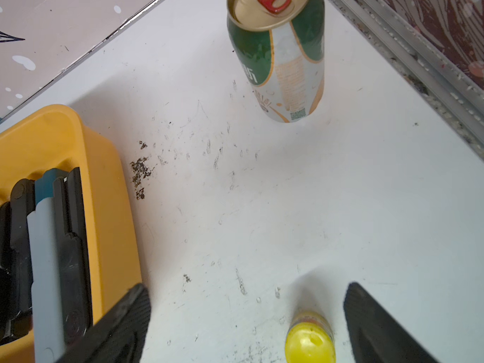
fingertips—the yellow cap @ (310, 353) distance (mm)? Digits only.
101
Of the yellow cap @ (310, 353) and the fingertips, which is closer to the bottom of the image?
the yellow cap @ (310, 353)
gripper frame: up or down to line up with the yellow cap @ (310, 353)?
down
